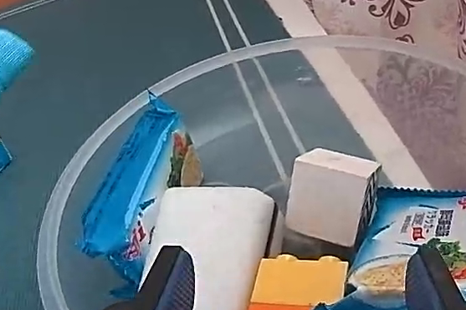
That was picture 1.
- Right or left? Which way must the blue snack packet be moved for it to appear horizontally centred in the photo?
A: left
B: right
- B: right
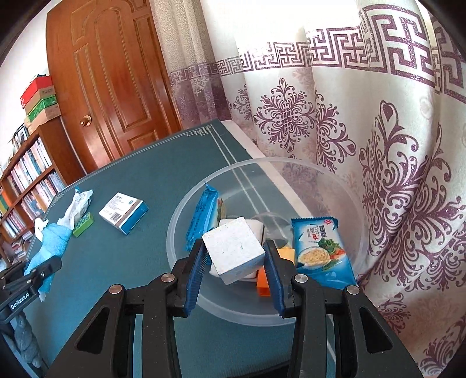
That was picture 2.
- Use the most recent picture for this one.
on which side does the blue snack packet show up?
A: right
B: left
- A: right
